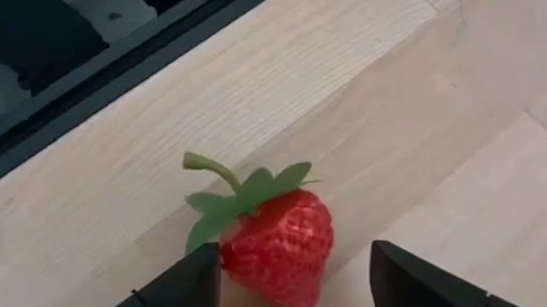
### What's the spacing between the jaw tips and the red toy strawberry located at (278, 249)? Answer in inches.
0.3 in

